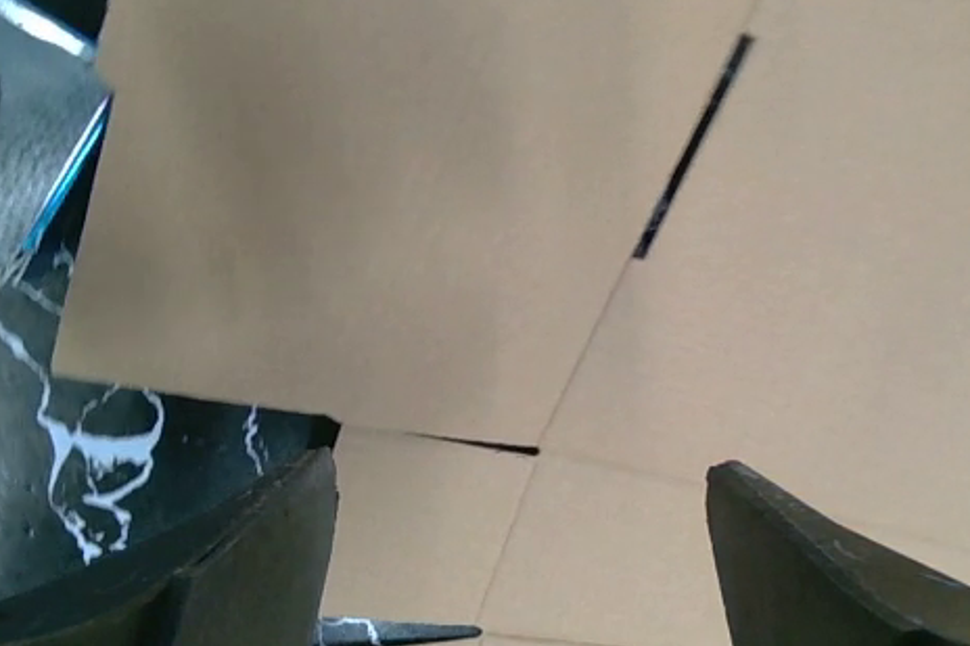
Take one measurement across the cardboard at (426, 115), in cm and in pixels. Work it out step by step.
Physical size ≈ 12.7 cm
Edges: (103, 66), (678, 154)
Size in the image = √((678 − 103)² + (154 − 66)²) = 582 px
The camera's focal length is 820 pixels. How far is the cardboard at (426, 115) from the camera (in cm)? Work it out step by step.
Depth = focal length × physical size ÷ size in the image = 820 × 12.7 ÷ 582 = 17.9 cm
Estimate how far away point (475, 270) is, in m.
0.199
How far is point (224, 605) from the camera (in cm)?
9.4
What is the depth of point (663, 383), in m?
0.232
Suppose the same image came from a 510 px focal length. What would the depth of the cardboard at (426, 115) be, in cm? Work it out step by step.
Depth = focal length × physical size ÷ size in the image = 510 × 12.7 ÷ 582 = 11.1 cm
